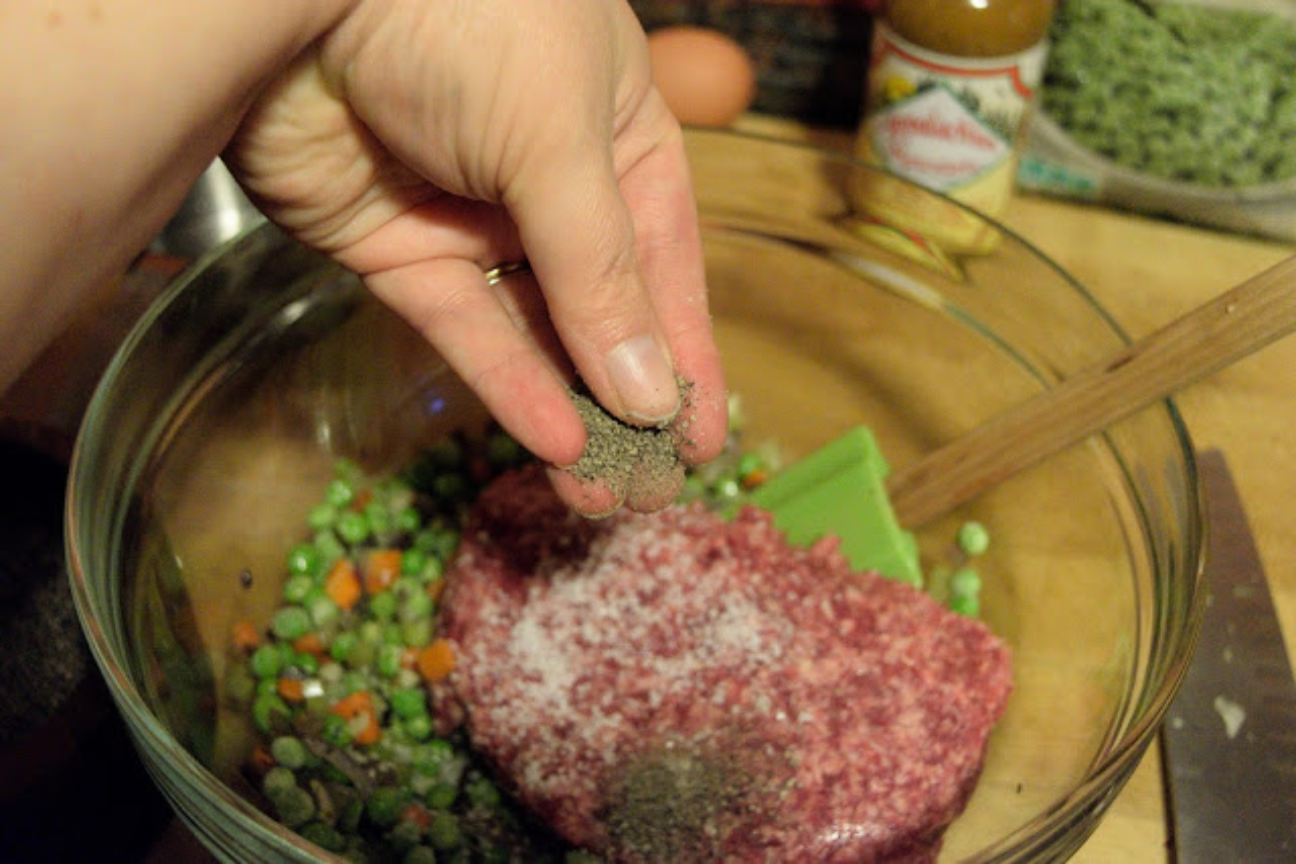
Prompt: To pick up the jar label at pixel <948, 116>, how wide is it across in centimeters?
Response: About 5.8 cm across.

Prompt: Do you know how wide the brown egg at pixel <701, 73> is in centimeters?
Response: Somewhere near 3.8 cm.

Prompt: So which is further, the brown egg at pixel <701, 73> or the green plastic spatula at pixel <843, 506>?
Response: The brown egg, it's more distant.

Prompt: what is distance of the jar label at pixel <948, 116> to the camera
Report lengths in centimeters.
Response: Approximately 59.9 cm.

